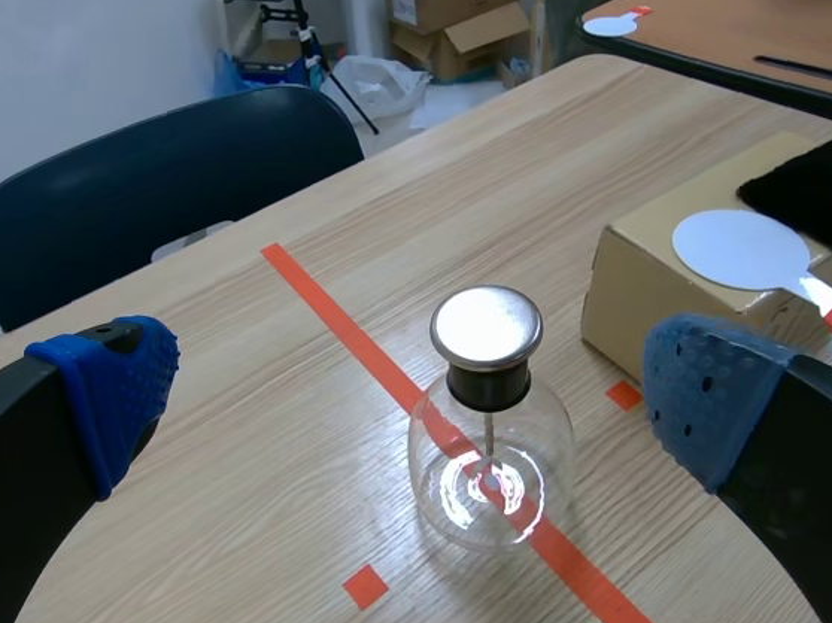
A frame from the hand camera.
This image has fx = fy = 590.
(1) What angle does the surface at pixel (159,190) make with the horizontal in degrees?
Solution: 67
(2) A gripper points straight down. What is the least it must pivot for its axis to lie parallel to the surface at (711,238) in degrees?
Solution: 88
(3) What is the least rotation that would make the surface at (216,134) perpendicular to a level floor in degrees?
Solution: 46
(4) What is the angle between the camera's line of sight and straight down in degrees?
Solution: 44
